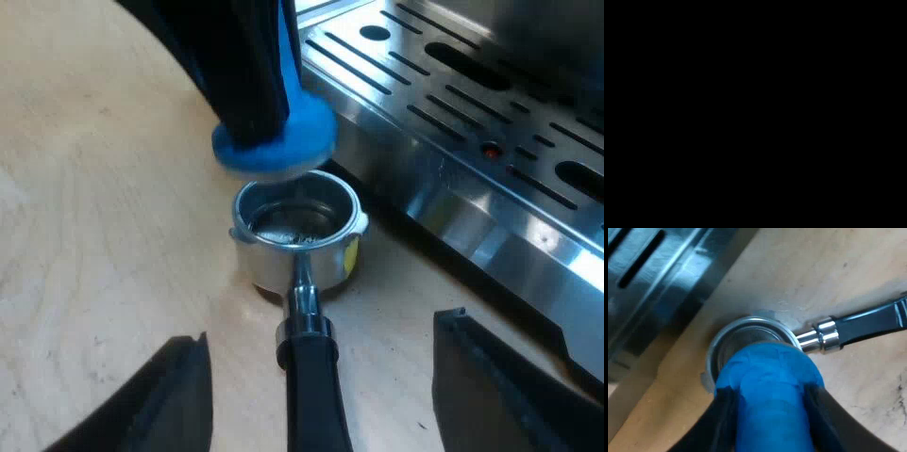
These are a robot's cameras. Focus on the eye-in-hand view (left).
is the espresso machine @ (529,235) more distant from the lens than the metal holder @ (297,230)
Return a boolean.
False
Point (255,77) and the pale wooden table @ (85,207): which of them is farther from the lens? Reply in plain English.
Ranking point (255,77) and the pale wooden table @ (85,207) by depth, the farther comes out as the pale wooden table @ (85,207).
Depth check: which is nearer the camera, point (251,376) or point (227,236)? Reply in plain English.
When point (251,376) and point (227,236) are compared by distance to the camera, the closer is point (251,376).
